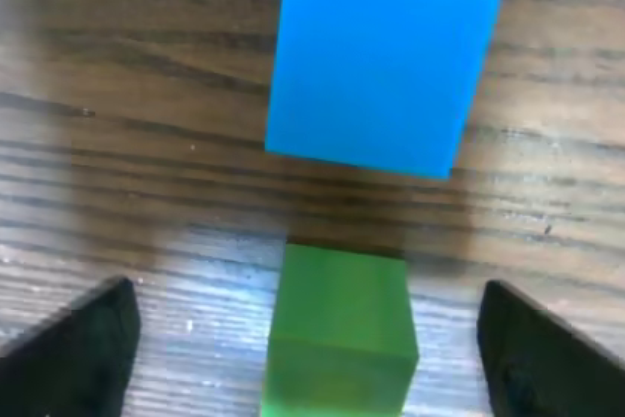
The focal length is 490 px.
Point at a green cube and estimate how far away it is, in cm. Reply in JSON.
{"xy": [344, 349], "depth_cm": 8.3}
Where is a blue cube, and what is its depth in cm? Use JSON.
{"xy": [387, 21], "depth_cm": 6.2}
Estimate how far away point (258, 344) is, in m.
0.119
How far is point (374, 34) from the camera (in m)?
0.063
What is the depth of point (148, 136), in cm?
9.8
